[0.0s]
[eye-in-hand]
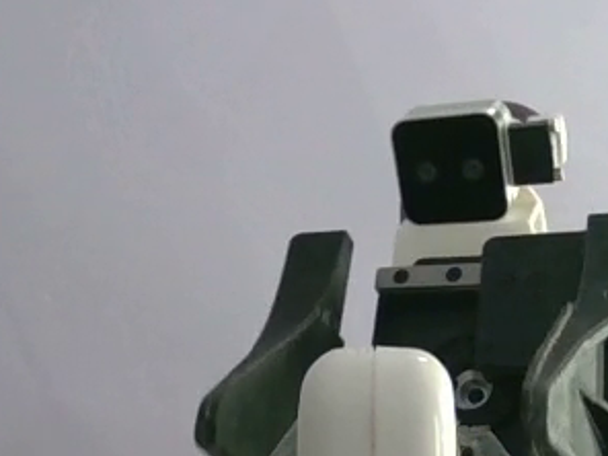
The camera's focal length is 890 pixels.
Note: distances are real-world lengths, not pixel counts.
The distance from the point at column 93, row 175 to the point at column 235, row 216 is one hundred forty millimetres.
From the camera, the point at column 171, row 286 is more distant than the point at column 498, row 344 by five hundred ninety-four millimetres.
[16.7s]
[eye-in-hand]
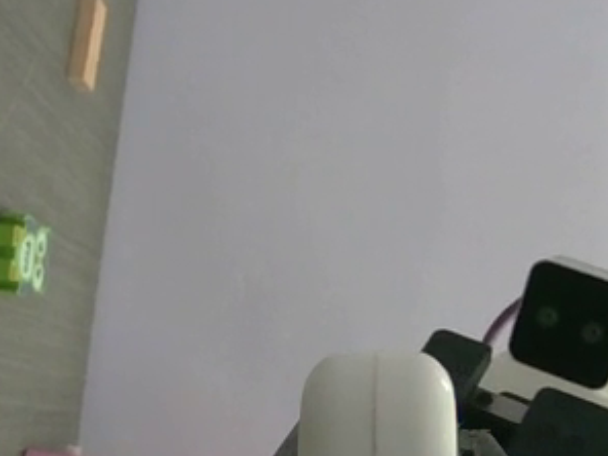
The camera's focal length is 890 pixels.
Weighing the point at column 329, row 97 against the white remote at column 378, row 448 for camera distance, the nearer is the white remote at column 378, row 448.
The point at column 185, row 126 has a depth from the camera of nine hundred forty-six millimetres.
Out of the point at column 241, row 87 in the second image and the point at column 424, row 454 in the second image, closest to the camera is the point at column 424, row 454 in the second image.
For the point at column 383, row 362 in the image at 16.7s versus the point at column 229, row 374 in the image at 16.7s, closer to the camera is the point at column 383, row 362 in the image at 16.7s.
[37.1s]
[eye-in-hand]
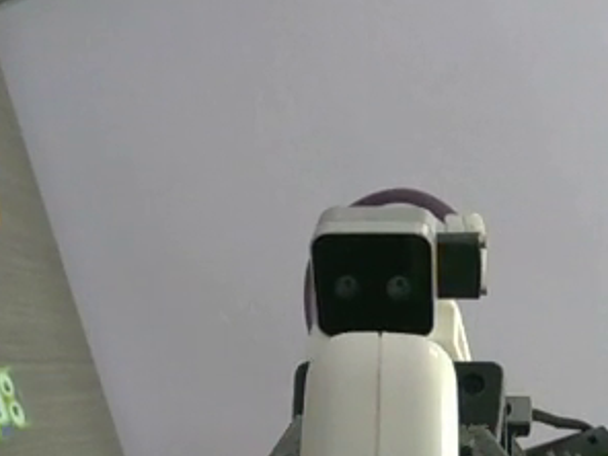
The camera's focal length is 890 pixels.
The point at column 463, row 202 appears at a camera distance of nine hundred ten millimetres.
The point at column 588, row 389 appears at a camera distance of eight hundred fifty-four millimetres.
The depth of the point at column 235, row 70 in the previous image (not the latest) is nine hundred sixty-two millimetres.
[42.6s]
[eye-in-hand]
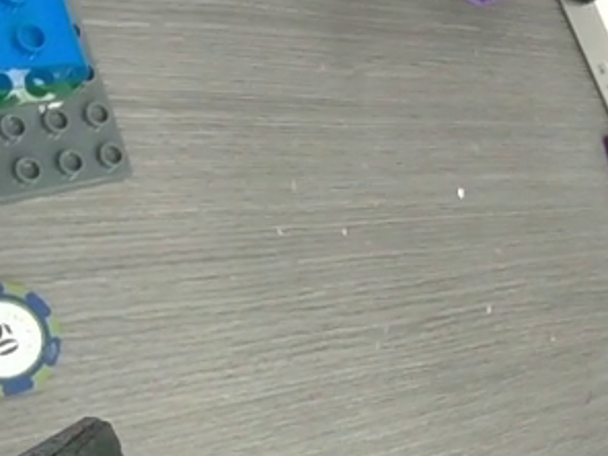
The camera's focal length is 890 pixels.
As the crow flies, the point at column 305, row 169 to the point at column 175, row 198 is sixty-seven millimetres.
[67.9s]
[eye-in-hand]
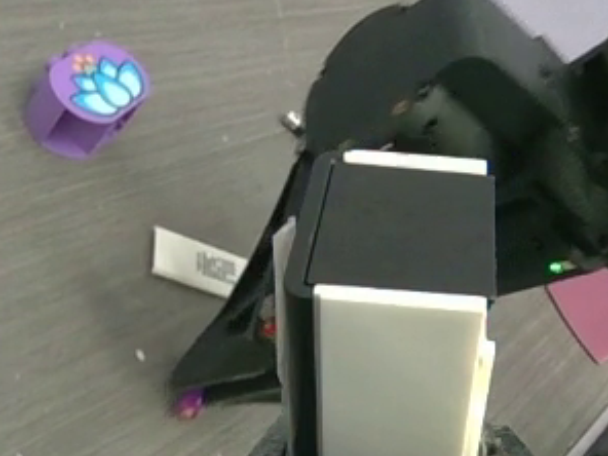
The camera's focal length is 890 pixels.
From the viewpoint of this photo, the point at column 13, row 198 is four hundred forty-four millimetres away.
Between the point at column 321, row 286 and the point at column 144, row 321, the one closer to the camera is the point at column 321, row 286.
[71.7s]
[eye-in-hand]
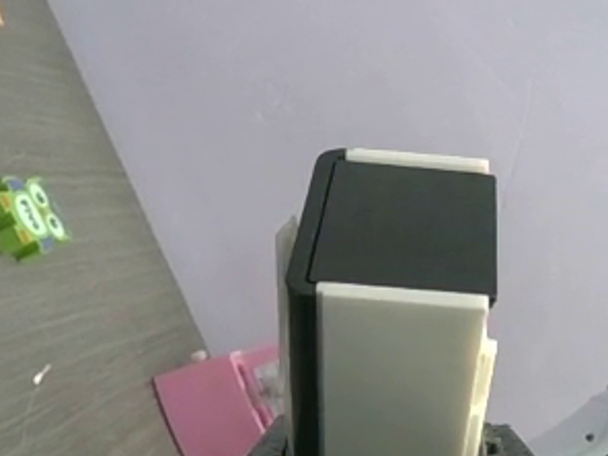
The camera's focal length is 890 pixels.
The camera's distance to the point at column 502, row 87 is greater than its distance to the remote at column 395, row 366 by seven hundred thirty-one millimetres.
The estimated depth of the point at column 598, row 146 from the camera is eight hundred twelve millimetres.
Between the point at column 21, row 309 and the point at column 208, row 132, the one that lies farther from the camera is the point at column 208, row 132.
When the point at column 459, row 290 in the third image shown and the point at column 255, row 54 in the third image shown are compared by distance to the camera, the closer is the point at column 459, row 290 in the third image shown.
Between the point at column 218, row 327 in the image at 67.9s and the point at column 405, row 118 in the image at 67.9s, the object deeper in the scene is the point at column 218, row 327 in the image at 67.9s.
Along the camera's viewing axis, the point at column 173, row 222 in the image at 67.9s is four hundred ninety-six millimetres out.
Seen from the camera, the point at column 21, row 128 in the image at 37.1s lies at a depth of nine hundred sixty-nine millimetres.
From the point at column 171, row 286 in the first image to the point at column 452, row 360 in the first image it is six hundred four millimetres.
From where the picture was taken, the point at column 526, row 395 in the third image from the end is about four hundred fifty-seven millimetres away.
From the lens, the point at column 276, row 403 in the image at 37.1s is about nine hundred four millimetres away.
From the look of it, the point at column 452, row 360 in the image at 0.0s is three hundred four millimetres from the camera.
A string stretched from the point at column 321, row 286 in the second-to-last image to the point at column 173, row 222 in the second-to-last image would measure four hundred eight millimetres.
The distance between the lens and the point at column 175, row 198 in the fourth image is three hundred seventy-four millimetres.
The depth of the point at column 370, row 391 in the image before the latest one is one hundred one millimetres.
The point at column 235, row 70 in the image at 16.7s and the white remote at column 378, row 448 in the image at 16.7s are eight hundred ninety-five millimetres apart.
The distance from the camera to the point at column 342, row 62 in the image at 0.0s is nine hundred twenty-eight millimetres.
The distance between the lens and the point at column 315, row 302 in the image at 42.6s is three hundred ninety-nine millimetres.
